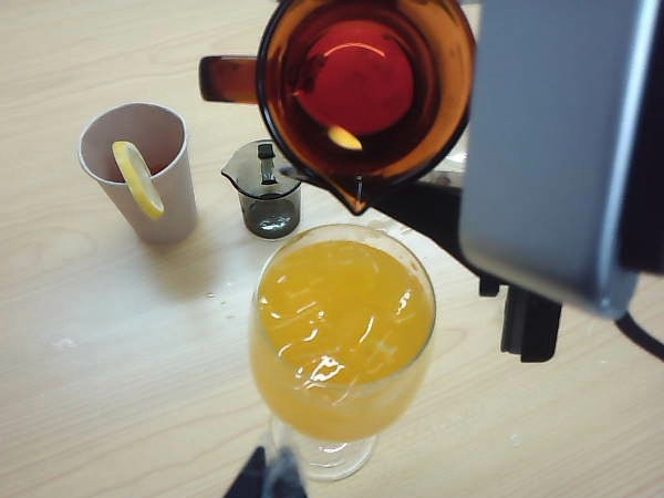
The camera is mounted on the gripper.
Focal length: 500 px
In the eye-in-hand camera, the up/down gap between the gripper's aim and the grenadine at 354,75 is 2.2 inches up.
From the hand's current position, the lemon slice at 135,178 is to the left.
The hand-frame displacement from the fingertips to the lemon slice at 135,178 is 4.1 inches left, 0.9 inches down and 8.9 inches forward.
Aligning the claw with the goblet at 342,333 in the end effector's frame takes 0.6 inches right and 0.8 inches down.
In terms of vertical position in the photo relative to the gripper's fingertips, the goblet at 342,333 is further up.
